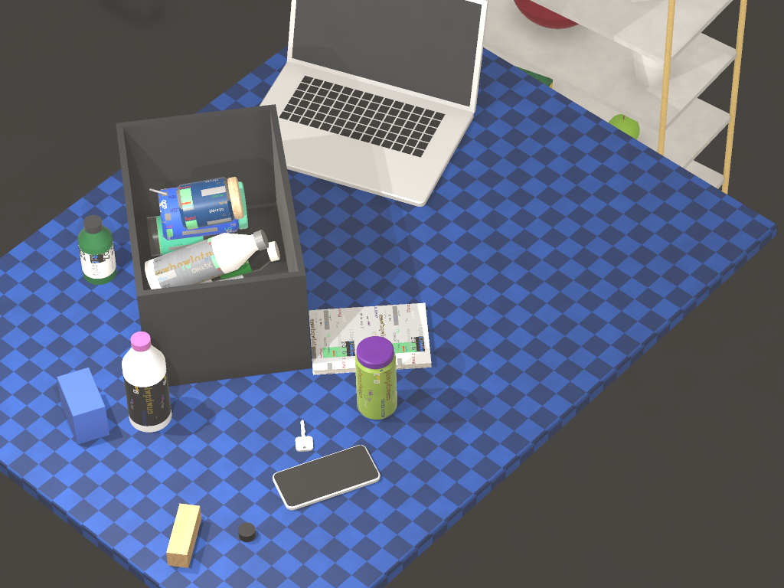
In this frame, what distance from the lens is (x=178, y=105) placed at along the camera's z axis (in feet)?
19.322

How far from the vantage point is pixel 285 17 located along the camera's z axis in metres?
6.065

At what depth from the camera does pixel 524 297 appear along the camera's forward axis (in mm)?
4557

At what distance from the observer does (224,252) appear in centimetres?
432.4

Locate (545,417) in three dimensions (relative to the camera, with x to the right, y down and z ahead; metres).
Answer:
(0.240, 0.193, 4.388)

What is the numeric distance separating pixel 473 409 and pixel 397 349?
0.166m

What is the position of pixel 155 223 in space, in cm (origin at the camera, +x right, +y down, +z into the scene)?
(-38.6, -11.6, 459.0)

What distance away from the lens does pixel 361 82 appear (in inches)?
192.20

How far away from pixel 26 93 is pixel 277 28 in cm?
55.8

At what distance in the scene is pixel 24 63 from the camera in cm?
598.2

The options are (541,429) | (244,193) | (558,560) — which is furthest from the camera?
(558,560)

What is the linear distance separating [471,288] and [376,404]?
0.320 meters

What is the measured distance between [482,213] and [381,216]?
0.169 meters

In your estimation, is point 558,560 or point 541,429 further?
point 558,560

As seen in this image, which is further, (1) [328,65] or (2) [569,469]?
(2) [569,469]

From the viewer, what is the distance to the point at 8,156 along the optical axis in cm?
579.7

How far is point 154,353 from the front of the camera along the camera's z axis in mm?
4288
